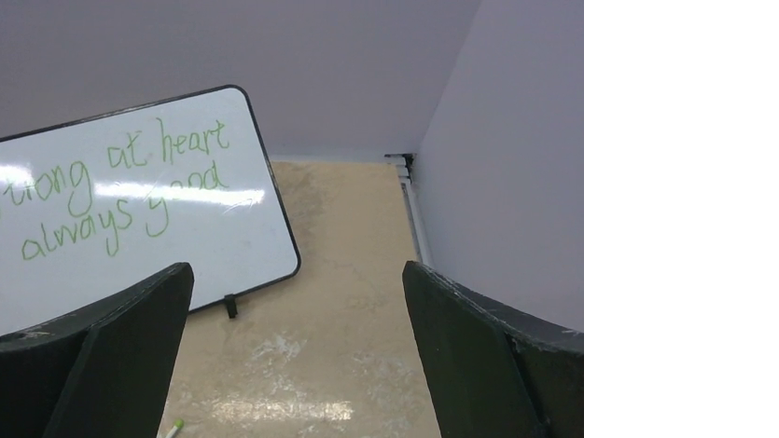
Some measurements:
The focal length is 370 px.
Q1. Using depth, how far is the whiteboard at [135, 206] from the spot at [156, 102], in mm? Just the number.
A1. 149

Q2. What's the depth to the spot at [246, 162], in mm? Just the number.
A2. 543

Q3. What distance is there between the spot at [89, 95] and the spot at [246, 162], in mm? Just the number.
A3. 324

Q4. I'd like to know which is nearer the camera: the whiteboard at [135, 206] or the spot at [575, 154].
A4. spot at [575, 154]

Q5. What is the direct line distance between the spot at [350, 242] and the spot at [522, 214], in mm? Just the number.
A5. 275

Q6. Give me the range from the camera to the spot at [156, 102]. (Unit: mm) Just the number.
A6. 521

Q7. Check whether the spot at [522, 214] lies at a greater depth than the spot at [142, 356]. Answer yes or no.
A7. Yes.

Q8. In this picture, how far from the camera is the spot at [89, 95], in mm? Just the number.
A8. 636

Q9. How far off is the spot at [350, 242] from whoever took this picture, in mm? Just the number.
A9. 620

